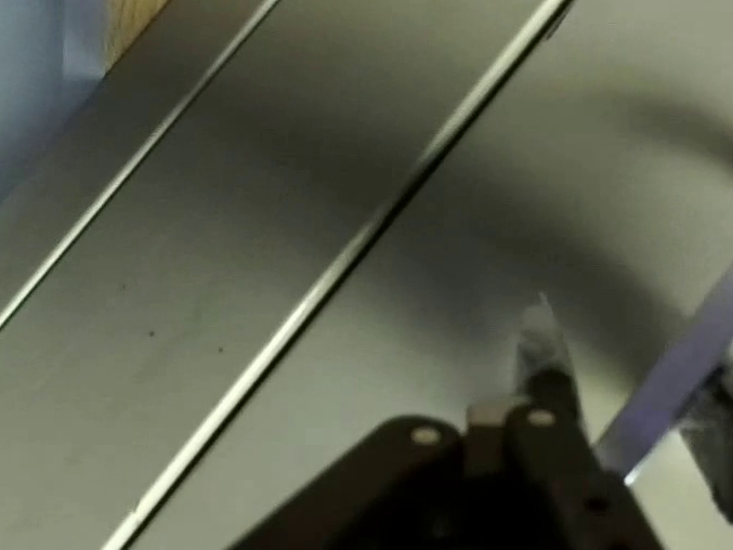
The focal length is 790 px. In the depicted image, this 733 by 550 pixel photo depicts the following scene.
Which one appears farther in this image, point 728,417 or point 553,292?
point 553,292

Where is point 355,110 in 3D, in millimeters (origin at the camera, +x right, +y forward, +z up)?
(-3, 240, 49)

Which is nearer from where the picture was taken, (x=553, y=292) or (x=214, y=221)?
(x=553, y=292)

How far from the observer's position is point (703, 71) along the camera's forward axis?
7.95 inches

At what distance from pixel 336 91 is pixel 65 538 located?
148mm

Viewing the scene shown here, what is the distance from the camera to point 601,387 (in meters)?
0.18

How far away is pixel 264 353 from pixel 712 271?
11.9 cm

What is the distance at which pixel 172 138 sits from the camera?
0.870 feet

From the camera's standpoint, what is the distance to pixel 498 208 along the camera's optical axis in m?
0.21

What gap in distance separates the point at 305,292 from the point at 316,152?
0.04 m

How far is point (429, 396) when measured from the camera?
0.655ft

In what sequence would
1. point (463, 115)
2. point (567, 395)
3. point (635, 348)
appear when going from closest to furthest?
point (567, 395) < point (635, 348) < point (463, 115)

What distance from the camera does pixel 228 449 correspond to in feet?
0.71

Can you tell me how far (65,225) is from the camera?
0.27 metres

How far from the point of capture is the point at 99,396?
23.8cm

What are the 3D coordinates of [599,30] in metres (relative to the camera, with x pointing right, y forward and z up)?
(0.065, 0.220, 0.069)

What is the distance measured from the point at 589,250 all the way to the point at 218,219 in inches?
4.40

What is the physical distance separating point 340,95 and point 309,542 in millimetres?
173

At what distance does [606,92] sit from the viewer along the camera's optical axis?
0.695 ft

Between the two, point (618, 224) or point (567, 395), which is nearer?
point (567, 395)

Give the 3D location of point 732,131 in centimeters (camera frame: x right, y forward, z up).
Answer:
(9.2, 19.3, 3.6)

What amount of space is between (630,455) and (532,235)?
0.250ft

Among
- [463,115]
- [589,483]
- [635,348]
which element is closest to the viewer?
[589,483]
